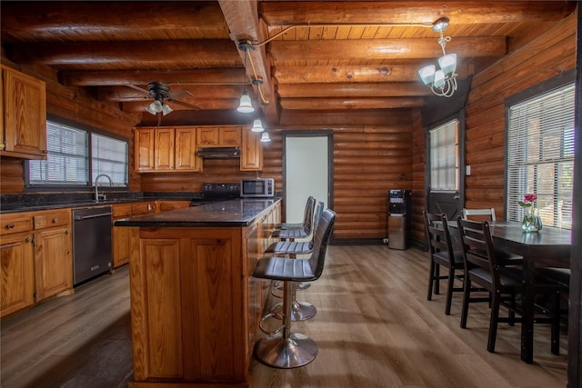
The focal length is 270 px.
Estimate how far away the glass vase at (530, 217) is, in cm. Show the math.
Opposite edges: (530, 206), (530, 232)
True size ≈ 20.9 cm
Size in the image = 232 − 206 = 26 px
Distance = focal length × true size / size in the image = 270 × 20.9 / 26 = 217.0 cm
